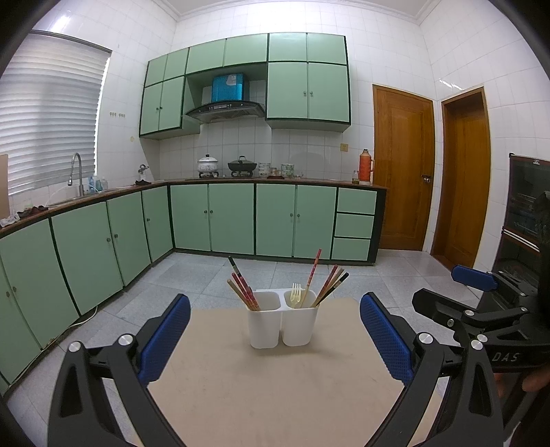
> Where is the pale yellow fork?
In the white holder
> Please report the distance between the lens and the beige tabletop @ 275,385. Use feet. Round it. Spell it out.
One foot.
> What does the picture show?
Black gripper arms with blue parts reach toward a white holder of utensils on a beige table, in a kitchen with green cabinets.
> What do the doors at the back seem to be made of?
They seem to be made of wood.
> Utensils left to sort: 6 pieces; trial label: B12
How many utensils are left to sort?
6 pieces
